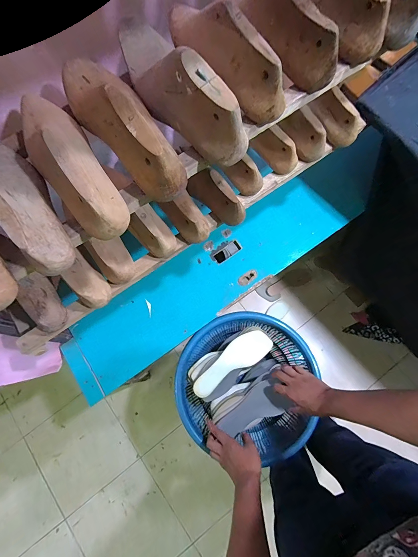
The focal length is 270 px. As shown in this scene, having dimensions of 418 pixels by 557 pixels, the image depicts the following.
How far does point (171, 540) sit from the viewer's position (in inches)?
43.96

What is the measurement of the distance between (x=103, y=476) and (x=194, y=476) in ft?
1.308

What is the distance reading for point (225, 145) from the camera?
1.053 ft

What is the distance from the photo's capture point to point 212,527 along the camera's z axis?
1.115 metres

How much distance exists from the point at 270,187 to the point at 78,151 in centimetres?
38.9

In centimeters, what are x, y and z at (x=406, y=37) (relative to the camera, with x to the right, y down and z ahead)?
(26.9, -32.9, 36.4)

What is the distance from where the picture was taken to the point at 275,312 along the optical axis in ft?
4.314

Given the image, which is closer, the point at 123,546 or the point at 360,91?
the point at 360,91

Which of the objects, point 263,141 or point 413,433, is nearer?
point 413,433

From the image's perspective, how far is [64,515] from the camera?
45.11 inches

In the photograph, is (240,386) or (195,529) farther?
(195,529)

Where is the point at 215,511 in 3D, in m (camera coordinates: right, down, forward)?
(0.028, 0.987, 1.133)

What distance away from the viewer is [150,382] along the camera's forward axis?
1241 millimetres

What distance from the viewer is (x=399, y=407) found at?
42.6 centimetres

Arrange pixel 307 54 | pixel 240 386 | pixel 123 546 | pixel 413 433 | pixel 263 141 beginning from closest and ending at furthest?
1. pixel 307 54
2. pixel 413 433
3. pixel 263 141
4. pixel 240 386
5. pixel 123 546

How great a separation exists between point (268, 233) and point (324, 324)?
28.51 inches

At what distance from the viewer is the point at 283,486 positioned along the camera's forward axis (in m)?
0.690

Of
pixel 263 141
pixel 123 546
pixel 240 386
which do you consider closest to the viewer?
pixel 263 141

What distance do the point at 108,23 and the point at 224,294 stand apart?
61.5cm

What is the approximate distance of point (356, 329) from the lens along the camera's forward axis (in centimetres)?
128.2

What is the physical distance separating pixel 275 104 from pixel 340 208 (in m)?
0.618

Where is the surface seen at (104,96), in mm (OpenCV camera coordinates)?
(-113, -198, 291)

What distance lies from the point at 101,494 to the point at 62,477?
19.3 cm
